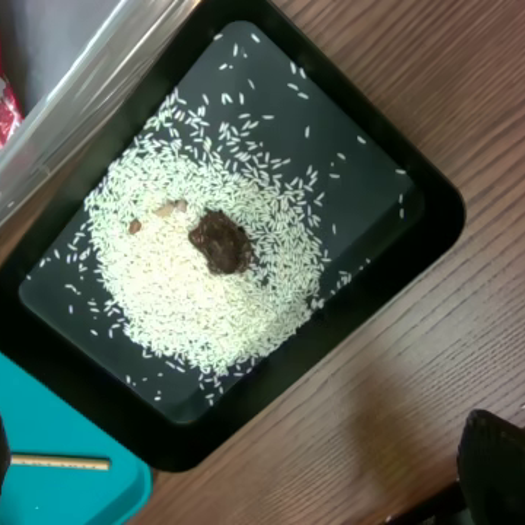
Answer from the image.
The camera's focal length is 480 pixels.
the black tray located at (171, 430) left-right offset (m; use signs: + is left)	+0.047
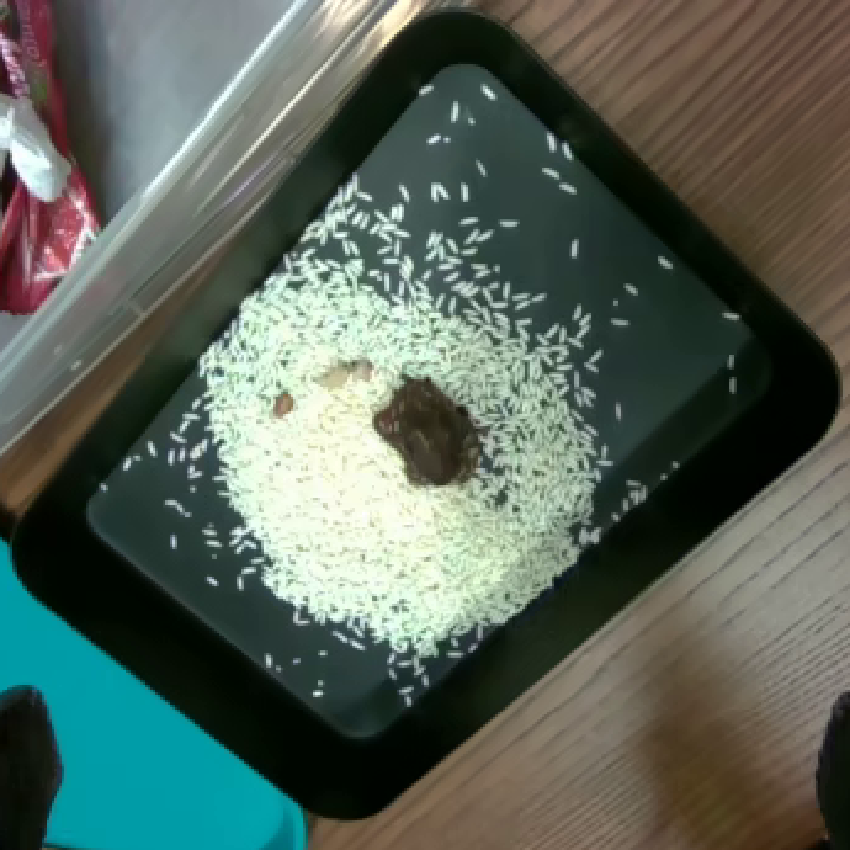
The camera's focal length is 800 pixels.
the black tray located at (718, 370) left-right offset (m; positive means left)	-0.105
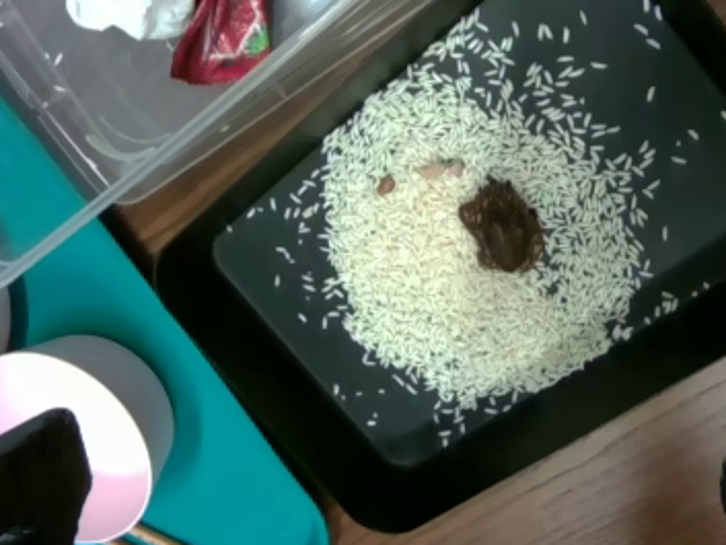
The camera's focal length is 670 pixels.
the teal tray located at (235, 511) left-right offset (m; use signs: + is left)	+0.103
